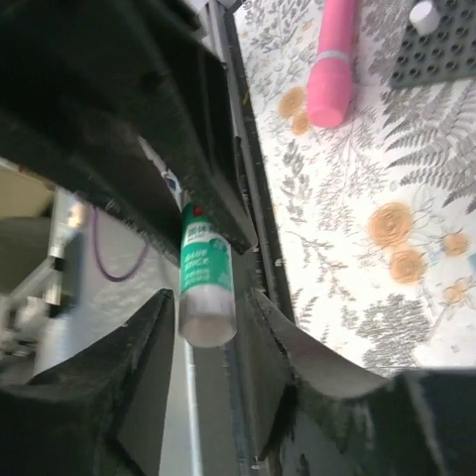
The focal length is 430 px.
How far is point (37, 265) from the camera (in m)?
1.585
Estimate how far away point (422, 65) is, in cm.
37.9
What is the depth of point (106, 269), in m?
0.740
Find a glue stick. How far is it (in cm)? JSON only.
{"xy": [205, 302], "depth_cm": 14.1}
